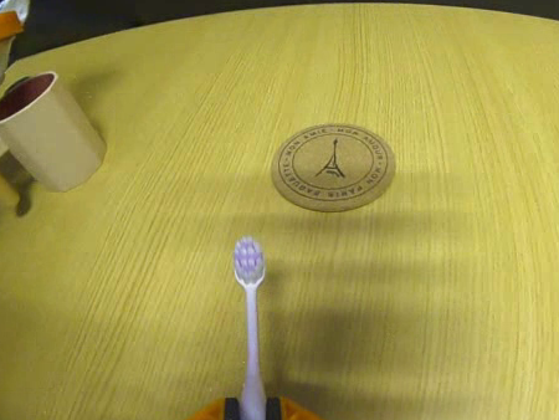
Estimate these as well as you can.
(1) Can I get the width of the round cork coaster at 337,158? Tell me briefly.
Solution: 9.4 cm, roughly.
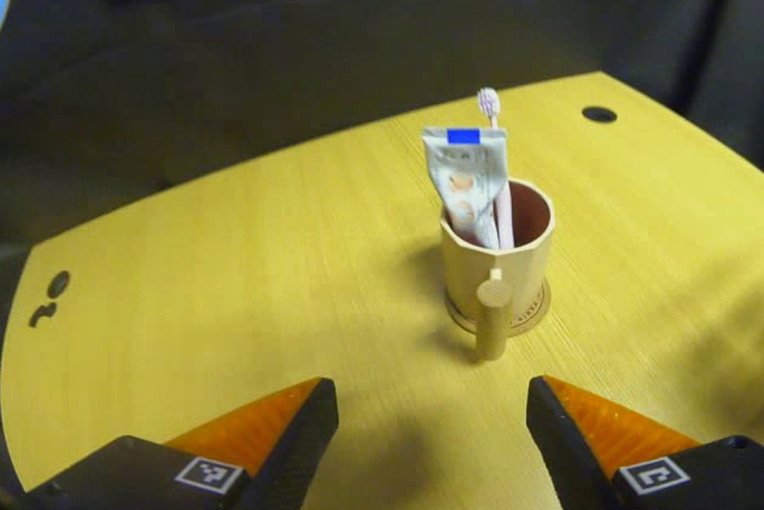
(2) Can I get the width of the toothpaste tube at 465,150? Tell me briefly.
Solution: 3.9 cm, roughly.
